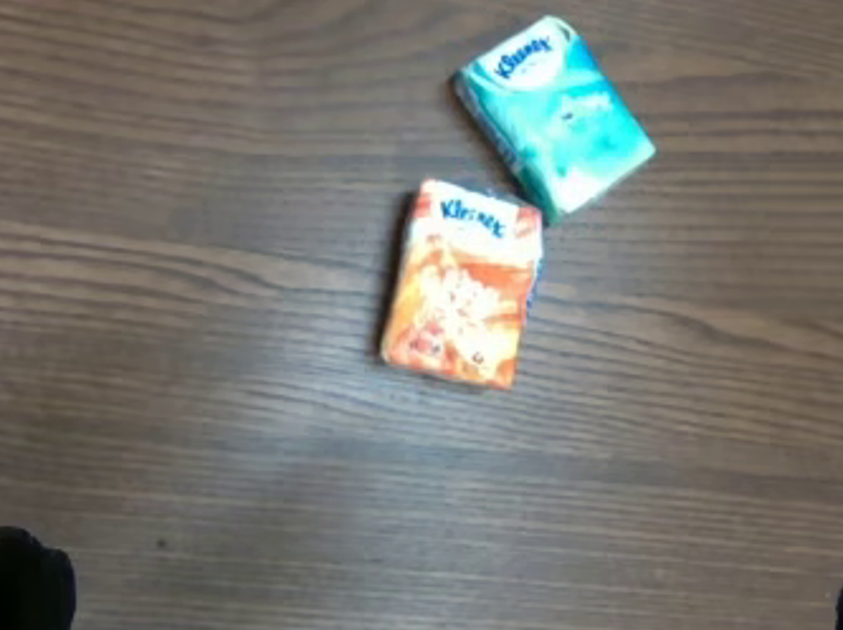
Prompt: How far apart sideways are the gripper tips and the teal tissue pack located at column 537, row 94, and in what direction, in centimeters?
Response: Right: 3.6 centimeters.

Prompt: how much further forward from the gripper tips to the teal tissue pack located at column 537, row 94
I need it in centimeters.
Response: 26.8 centimeters.

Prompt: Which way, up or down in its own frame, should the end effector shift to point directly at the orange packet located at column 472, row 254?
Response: Down.

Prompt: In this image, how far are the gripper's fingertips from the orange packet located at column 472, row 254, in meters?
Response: 0.230 meters.

